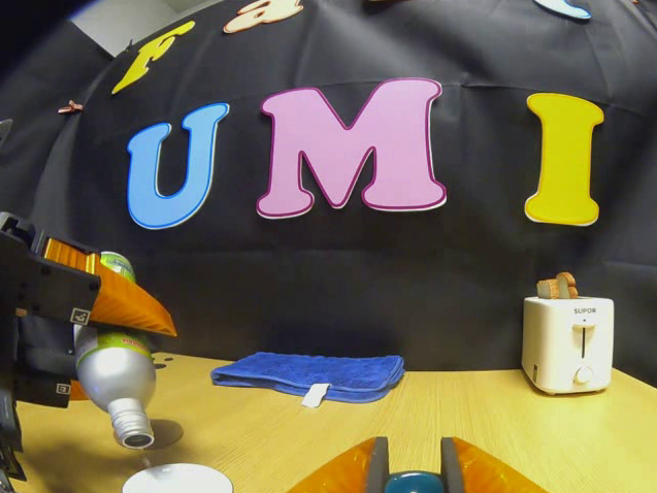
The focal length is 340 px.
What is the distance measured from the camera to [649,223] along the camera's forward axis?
1.384ft

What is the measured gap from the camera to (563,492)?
142mm

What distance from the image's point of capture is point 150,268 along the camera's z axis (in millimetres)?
786

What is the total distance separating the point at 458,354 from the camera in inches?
23.90

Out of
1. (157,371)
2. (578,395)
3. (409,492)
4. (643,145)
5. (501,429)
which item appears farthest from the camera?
(157,371)

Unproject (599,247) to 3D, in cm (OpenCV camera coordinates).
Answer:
(52.9, -2.2, 49.6)

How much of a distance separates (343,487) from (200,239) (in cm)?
72.5

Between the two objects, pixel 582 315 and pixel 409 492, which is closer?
pixel 409 492

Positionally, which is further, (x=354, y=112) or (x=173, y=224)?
(x=173, y=224)

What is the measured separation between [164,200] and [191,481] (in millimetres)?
726

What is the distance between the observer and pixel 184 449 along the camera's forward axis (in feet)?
0.96

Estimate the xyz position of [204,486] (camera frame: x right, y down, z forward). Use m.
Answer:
(-0.103, 0.177, 0.162)

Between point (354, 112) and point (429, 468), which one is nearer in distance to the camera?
point (429, 468)

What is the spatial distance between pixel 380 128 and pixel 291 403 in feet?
1.93

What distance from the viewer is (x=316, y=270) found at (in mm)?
672

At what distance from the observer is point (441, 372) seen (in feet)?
1.99

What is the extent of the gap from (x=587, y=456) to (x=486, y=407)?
0.655 feet

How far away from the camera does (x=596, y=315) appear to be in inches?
13.48

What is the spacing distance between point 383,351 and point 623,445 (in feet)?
1.67

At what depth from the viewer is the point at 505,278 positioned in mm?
573

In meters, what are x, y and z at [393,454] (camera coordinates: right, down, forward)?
(0.057, 0.248, 0.280)

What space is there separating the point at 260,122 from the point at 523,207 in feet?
1.93

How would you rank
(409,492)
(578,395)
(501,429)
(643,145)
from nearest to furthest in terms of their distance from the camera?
(409,492) < (501,429) < (578,395) < (643,145)
